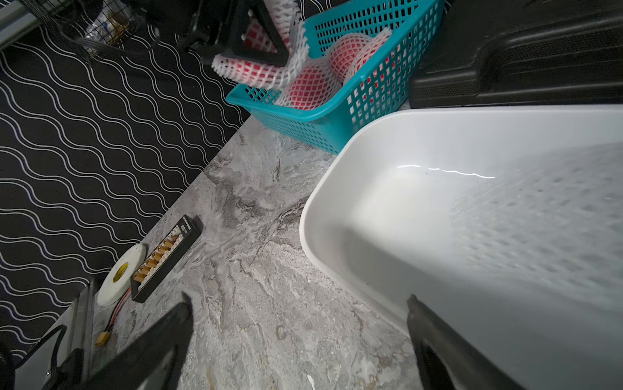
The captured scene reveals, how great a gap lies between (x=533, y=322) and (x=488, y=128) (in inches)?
5.01

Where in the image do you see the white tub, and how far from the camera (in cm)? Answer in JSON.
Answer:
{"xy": [307, 216], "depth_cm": 20.0}

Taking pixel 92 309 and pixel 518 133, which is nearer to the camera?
pixel 518 133

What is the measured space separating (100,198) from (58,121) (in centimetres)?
16.4

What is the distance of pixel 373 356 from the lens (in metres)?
0.168

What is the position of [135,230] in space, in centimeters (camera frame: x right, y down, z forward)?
(-43.6, 9.8, 57.2)

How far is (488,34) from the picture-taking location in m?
0.211

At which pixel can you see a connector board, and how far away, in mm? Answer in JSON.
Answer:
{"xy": [165, 256], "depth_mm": 383}

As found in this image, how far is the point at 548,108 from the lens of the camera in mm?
141

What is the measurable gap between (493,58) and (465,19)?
7.9 centimetres

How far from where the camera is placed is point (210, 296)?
0.296 metres

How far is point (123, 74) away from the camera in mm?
495

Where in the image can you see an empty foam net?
(546,215)

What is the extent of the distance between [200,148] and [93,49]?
0.297 metres

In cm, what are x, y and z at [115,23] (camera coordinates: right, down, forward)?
(-31.7, -26.4, 36.8)

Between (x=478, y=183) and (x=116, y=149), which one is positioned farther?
(x=116, y=149)

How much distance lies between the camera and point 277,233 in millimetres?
302

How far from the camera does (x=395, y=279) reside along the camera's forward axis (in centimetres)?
19.2

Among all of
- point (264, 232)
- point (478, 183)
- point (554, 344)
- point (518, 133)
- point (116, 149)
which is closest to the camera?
point (554, 344)

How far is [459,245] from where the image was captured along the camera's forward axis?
0.180 m
